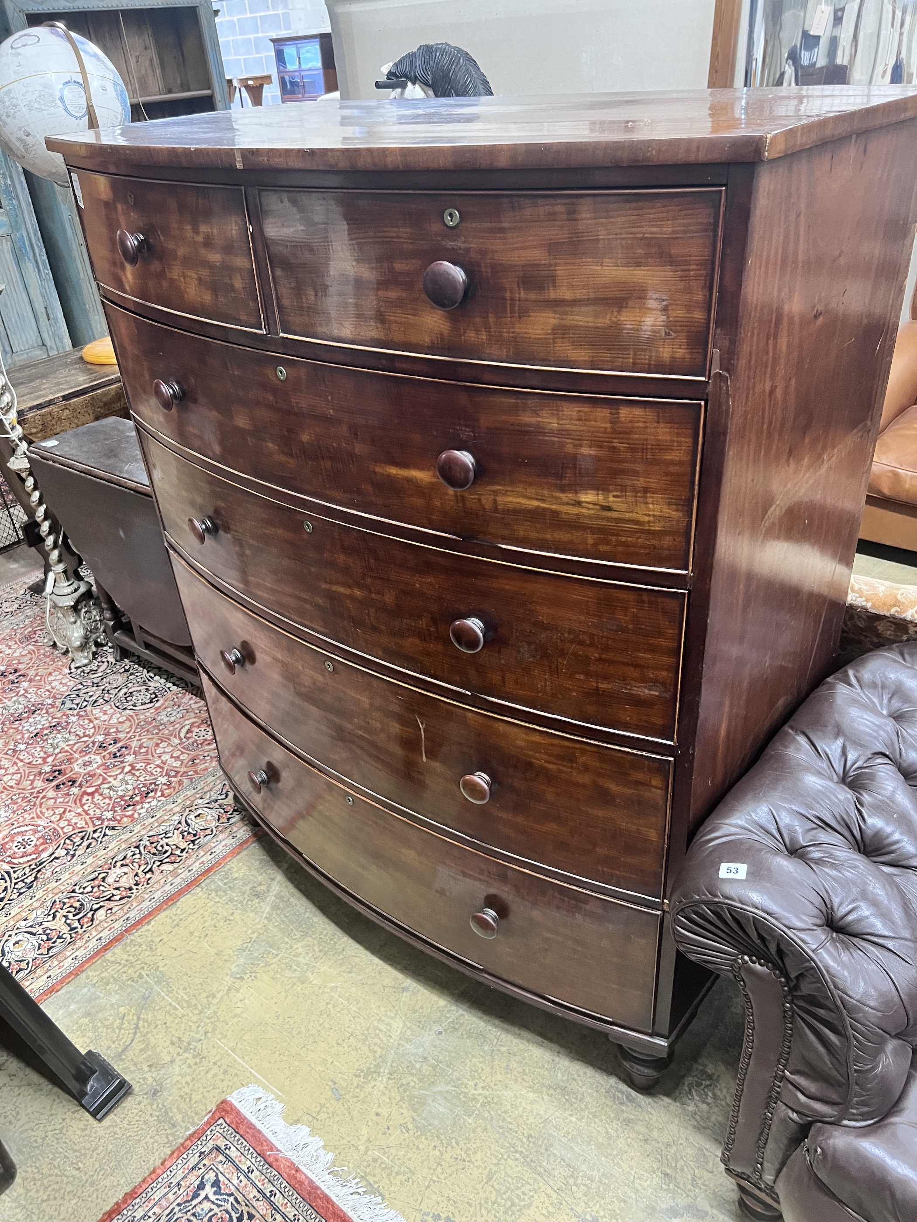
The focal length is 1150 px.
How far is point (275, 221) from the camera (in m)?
1.74
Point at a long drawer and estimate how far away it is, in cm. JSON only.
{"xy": [415, 434], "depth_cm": 175.4}
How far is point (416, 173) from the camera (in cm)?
156.9
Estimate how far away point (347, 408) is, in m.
1.81
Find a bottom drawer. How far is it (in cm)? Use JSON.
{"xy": [451, 886], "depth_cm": 215.6}
